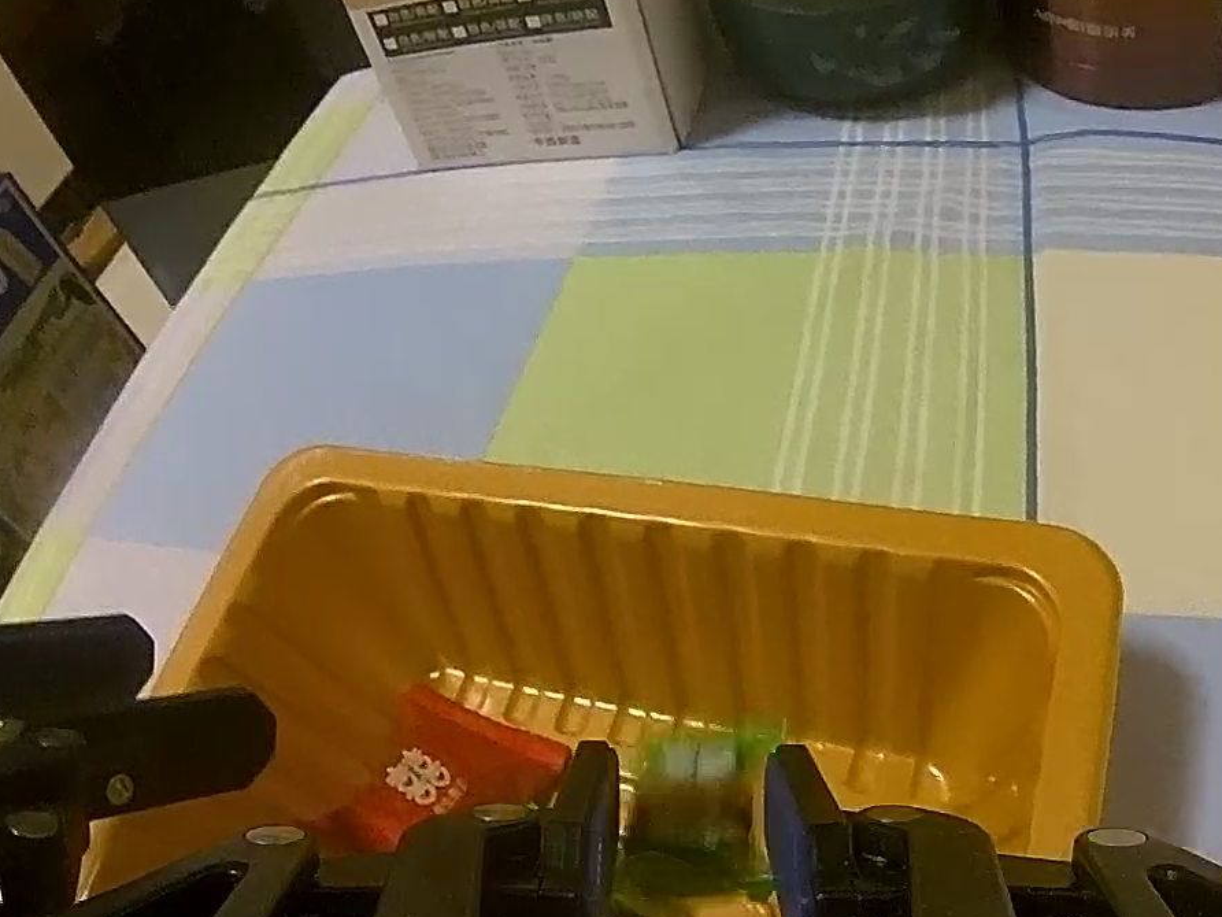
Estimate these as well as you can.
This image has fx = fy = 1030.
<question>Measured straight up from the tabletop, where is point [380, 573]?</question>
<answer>Approximately 3.7 centimetres.</answer>
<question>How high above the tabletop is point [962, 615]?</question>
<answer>Approximately 4.6 centimetres.</answer>
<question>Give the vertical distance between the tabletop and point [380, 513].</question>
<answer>Approximately 5.6 centimetres.</answer>
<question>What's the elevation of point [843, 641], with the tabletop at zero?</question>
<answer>Approximately 3.4 centimetres.</answer>
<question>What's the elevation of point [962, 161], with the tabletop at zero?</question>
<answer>Approximately 0.0 centimetres.</answer>
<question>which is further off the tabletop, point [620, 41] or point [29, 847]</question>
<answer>Point [29, 847].</answer>
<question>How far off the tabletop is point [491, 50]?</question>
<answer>Approximately 6.2 centimetres.</answer>
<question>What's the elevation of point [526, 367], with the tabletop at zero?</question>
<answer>Approximately 0.0 centimetres.</answer>
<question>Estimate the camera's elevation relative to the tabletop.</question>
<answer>Approximately 23.3 centimetres.</answer>
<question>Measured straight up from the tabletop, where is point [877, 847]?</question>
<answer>Approximately 13.5 centimetres.</answer>
